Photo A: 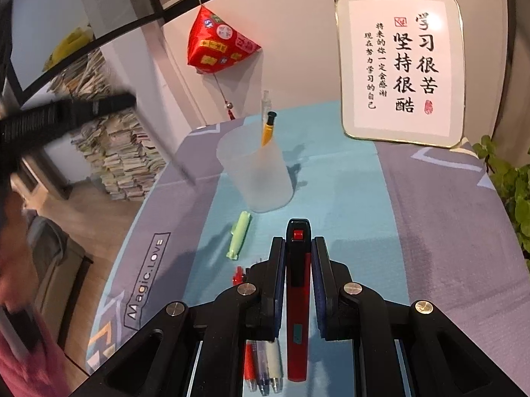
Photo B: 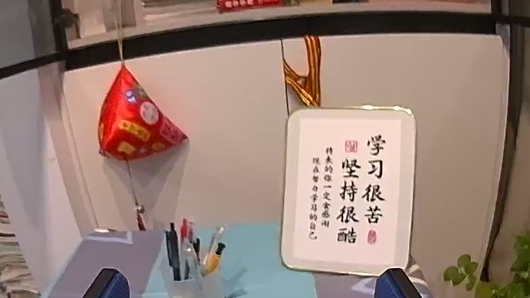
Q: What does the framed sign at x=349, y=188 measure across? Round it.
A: 8 in
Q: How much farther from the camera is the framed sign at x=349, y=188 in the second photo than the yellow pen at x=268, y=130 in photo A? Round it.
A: 12 in
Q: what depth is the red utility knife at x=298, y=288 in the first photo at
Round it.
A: 4 in
